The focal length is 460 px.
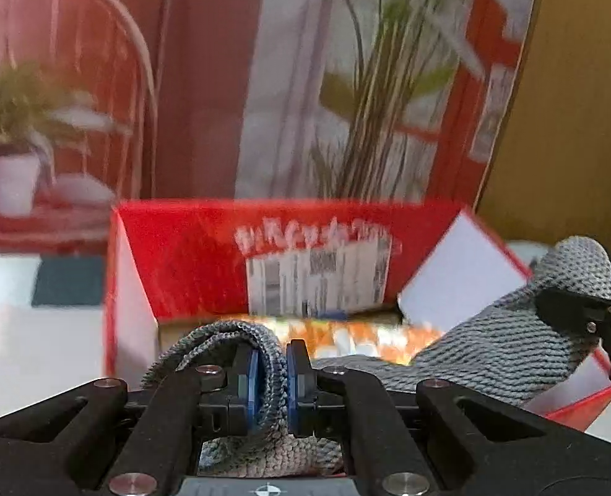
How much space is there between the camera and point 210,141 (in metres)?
0.56

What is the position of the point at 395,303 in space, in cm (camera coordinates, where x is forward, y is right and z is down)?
(44.4, 8.8, 5.5)

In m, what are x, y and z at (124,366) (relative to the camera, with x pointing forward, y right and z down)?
(0.219, -0.092, 0.061)

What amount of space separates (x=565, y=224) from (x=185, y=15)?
644 millimetres

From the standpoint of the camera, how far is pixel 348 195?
0.65 metres

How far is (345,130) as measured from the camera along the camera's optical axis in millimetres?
593

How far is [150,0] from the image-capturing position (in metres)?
0.43

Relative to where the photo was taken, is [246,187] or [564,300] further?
[246,187]

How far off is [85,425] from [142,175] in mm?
527

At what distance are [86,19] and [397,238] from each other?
39.8 cm

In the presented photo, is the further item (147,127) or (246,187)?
(246,187)

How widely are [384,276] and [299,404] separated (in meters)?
0.33

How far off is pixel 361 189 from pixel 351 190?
0.049 ft

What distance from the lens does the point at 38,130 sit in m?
0.47

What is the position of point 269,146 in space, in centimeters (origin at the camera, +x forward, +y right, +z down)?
(58.5, -4.6, -13.0)

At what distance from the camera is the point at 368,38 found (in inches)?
20.63

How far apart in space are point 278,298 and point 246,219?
0.08 metres

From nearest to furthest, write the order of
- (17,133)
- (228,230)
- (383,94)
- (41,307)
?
(228,230) < (41,307) < (17,133) < (383,94)

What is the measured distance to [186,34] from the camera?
46.7 cm

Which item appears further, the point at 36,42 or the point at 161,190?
the point at 161,190

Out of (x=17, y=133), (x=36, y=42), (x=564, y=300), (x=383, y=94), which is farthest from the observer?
(x=383, y=94)

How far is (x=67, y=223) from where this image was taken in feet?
1.81

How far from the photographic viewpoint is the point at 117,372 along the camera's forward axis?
0.20 metres
